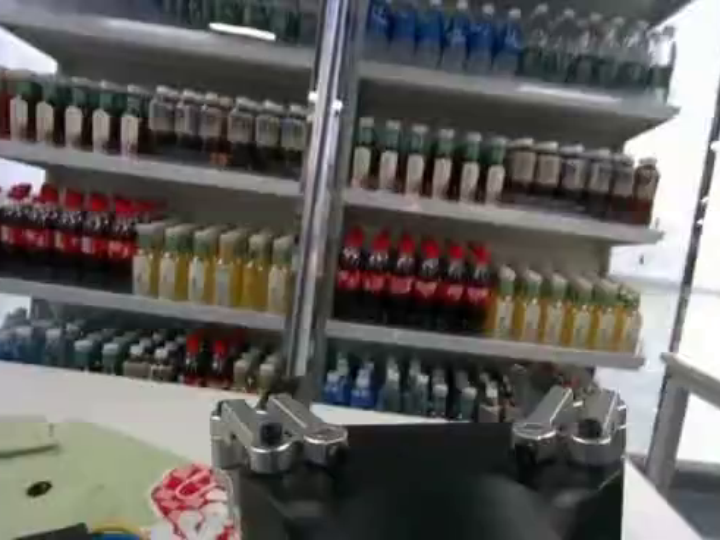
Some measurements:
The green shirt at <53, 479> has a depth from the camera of 0.41 metres.
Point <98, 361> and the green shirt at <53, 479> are 1.11 metres apart.
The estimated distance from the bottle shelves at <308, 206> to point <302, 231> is 0.06 metres.
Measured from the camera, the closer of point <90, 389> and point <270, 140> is point <90, 389>.
